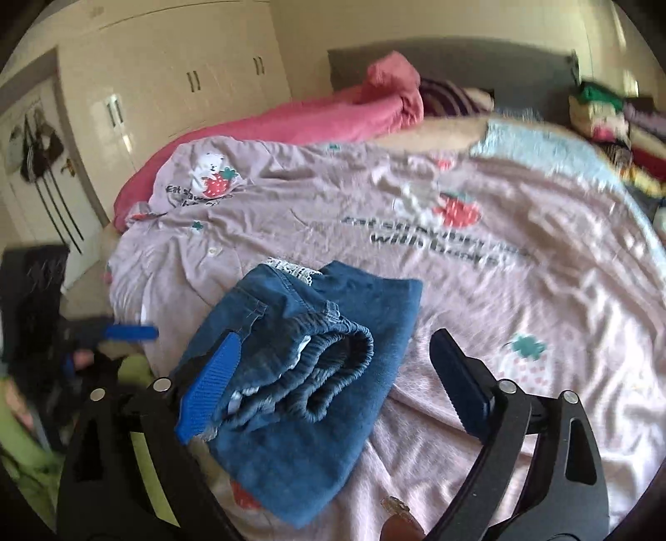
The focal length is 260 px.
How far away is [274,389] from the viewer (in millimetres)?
153

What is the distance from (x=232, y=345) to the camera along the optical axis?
0.340ft

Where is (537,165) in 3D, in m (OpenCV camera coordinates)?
(0.570, -0.280, 0.504)

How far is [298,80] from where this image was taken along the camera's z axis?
2.282 m

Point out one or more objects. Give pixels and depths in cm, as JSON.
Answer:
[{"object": "pink strawberry-print bedspread", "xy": [479, 259], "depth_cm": 27.2}, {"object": "wardrobe", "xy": [174, 95], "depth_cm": 152.6}]

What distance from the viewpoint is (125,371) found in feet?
0.648

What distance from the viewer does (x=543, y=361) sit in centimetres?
15.3

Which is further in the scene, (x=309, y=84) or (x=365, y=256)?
(x=309, y=84)

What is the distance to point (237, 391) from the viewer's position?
0.487 feet

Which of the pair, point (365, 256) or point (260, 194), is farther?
point (260, 194)

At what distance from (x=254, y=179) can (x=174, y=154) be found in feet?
0.969

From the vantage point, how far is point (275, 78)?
87.71 inches

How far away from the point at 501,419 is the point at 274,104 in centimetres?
303.5

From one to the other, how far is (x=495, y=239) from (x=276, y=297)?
0.931 ft

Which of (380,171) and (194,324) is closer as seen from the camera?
(194,324)

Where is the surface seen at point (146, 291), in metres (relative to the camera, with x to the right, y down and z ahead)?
(-0.314, 0.043, 0.350)

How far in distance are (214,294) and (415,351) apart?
0.816 feet

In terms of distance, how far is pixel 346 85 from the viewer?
1.871 metres
